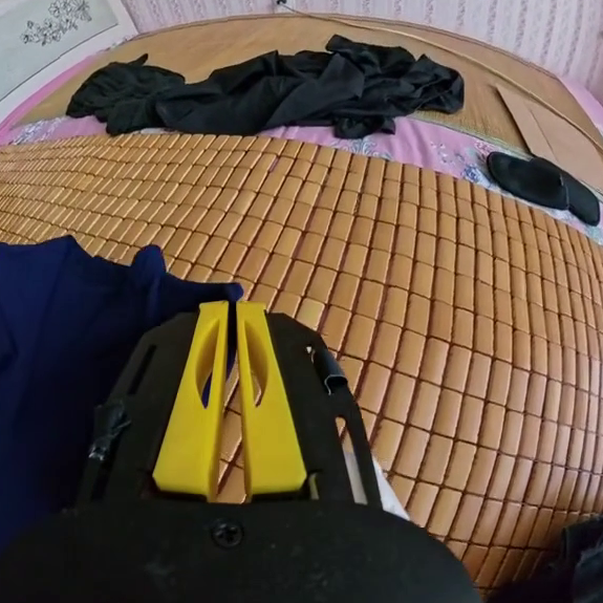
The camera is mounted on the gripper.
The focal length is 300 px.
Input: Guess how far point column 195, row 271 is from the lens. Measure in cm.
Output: 27.2 centimeters from the camera.
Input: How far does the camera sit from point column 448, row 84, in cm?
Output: 42.4 centimeters or so.
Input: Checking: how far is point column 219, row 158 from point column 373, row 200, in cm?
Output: Around 20.6 centimeters.
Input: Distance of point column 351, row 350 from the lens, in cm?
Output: Point column 351, row 350 sits about 23.8 centimeters away.
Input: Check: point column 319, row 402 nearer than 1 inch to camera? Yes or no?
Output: No
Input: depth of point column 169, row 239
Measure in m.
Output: Roughly 0.293 meters from the viewpoint.
